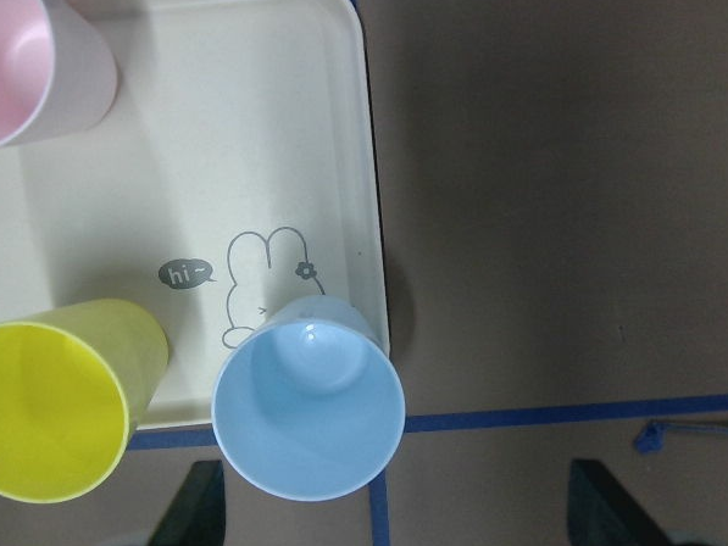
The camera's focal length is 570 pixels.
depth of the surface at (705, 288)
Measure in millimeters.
305
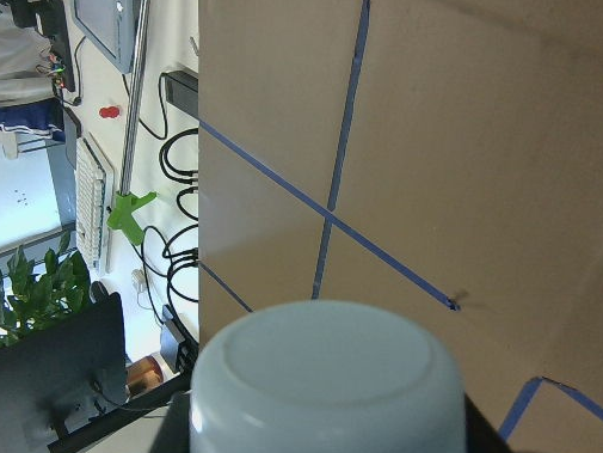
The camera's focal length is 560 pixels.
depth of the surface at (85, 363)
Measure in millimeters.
1029
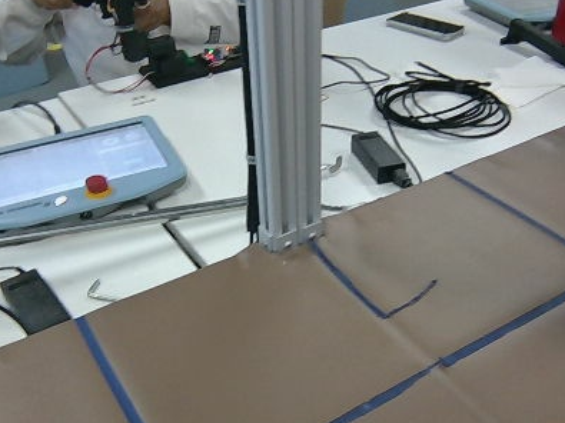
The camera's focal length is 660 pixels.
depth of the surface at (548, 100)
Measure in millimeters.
1041
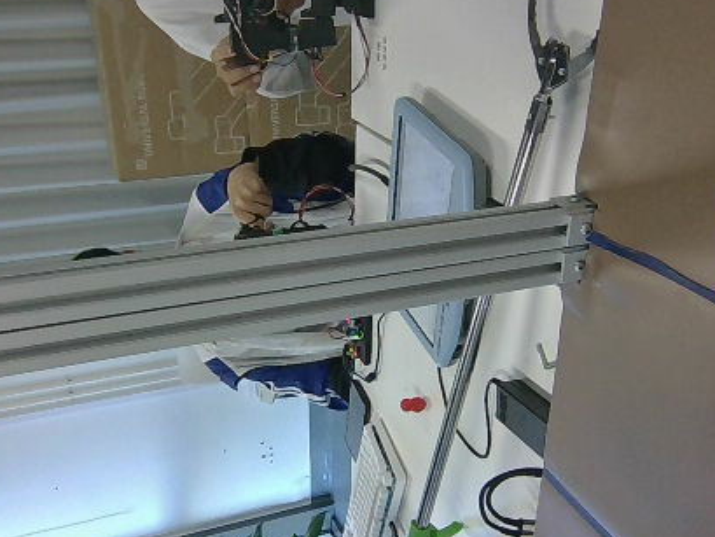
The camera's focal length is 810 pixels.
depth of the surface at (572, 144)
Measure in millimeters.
770
